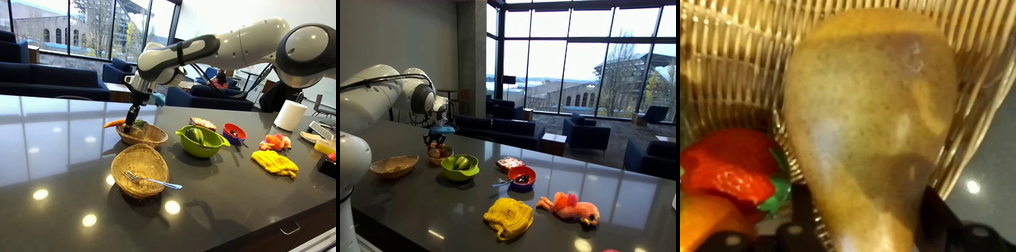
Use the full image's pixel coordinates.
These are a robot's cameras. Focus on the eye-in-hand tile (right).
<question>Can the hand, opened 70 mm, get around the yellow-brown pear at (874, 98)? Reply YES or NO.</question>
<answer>YES</answer>
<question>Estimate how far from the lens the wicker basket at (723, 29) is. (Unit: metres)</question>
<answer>roughly 0.176 m</answer>
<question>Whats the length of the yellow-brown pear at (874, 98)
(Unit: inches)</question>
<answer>roughly 3.2 in</answer>
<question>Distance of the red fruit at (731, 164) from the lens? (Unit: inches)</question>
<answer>roughly 6.4 in</answer>
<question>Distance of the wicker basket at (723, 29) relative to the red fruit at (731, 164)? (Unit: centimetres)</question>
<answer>roughly 6.0 cm</answer>
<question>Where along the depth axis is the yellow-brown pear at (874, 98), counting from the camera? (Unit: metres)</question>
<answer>roughly 0.130 m</answer>
